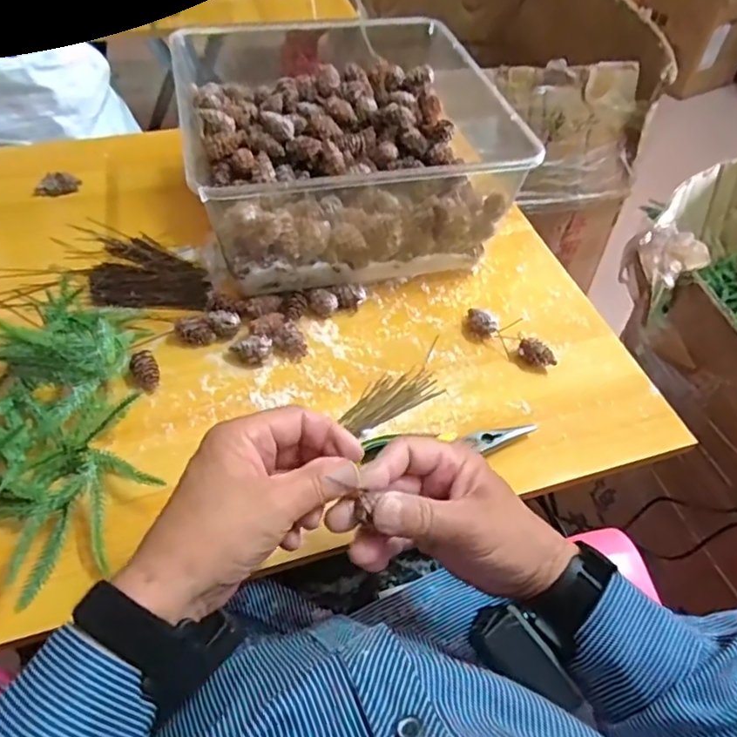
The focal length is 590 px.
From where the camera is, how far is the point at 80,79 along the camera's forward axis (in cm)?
78.3

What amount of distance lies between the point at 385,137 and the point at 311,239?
0.619 ft

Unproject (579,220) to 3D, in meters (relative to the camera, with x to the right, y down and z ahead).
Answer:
(0.386, -0.270, 1.069)

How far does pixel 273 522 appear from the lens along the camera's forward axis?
11.52 inches

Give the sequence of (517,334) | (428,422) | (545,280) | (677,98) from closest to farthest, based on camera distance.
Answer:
(428,422), (517,334), (545,280), (677,98)

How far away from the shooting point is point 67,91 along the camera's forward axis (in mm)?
774

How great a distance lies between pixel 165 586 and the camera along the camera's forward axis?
0.883 feet

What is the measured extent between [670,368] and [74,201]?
68.2cm

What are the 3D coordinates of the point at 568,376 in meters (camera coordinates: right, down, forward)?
(0.182, 0.008, 0.533)

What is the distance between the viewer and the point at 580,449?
0.476 metres

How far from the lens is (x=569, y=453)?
0.475 m

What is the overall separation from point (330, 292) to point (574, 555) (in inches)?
12.28

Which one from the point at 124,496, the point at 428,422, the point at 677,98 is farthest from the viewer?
the point at 677,98

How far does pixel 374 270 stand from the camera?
22.09 inches

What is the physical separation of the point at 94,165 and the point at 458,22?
95.8 cm

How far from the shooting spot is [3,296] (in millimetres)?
541

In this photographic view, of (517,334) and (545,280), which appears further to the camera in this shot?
(545,280)

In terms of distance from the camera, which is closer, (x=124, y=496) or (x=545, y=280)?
(x=124, y=496)

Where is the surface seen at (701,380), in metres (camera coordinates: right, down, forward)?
(0.356, 0.013, 0.626)

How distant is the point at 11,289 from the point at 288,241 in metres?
0.268

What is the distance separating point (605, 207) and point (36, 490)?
1.004 m

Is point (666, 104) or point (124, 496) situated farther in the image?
point (666, 104)

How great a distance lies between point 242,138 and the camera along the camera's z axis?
57.6 centimetres
